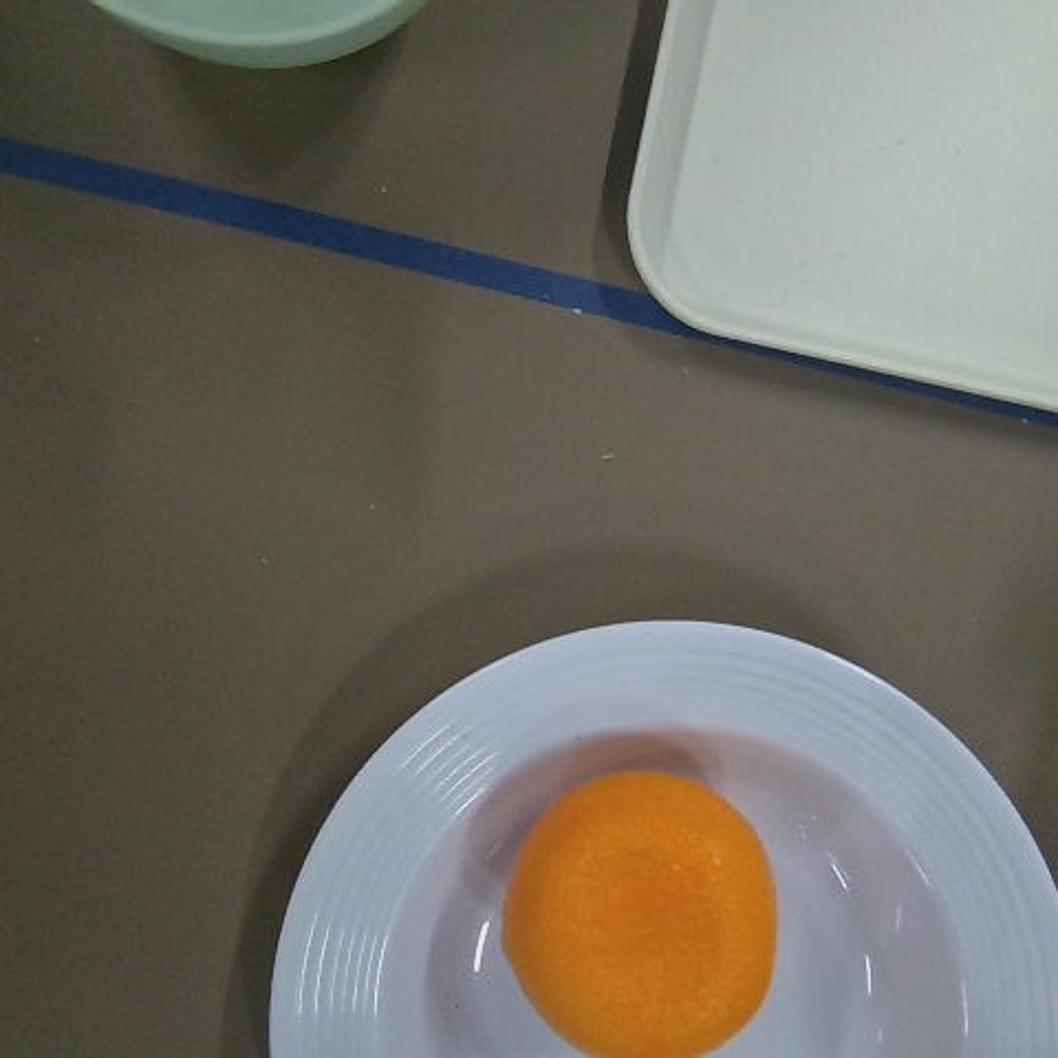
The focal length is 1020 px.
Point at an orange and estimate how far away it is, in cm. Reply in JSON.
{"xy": [642, 898], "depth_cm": 27.6}
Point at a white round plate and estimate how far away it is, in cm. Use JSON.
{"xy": [926, 935], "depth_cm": 32.0}
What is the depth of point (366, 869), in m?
0.29
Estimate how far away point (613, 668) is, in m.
0.29
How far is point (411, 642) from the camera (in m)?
0.32
